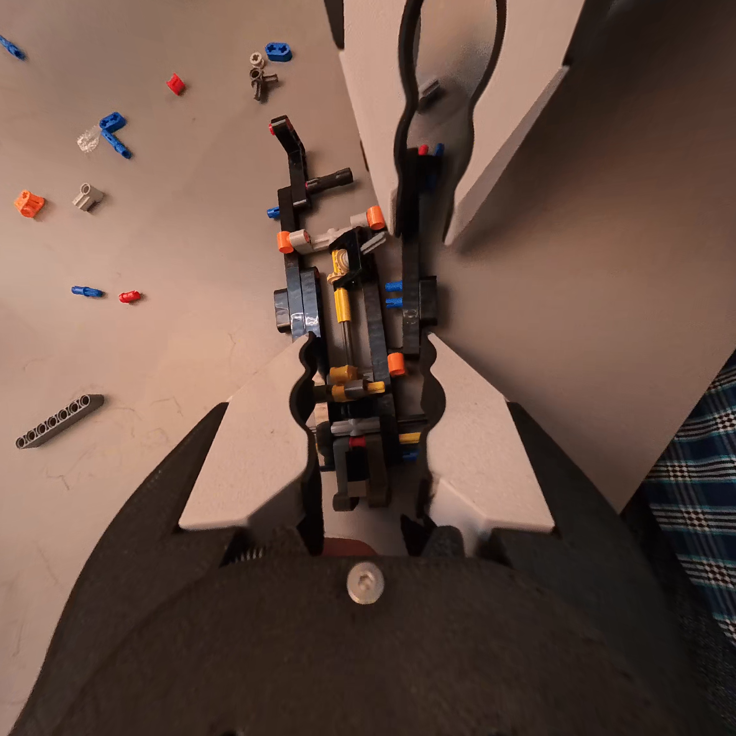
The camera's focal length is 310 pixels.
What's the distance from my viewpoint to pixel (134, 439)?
17.6cm
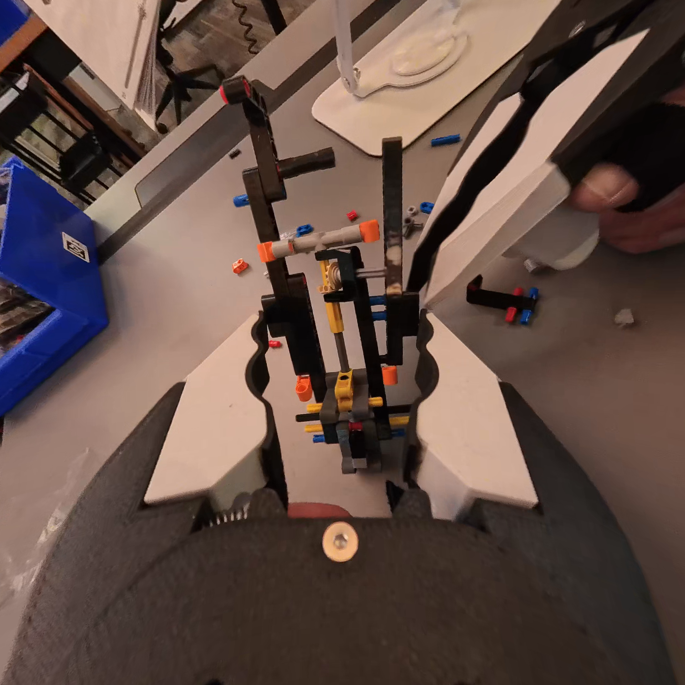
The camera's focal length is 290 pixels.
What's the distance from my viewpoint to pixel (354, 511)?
17.5cm
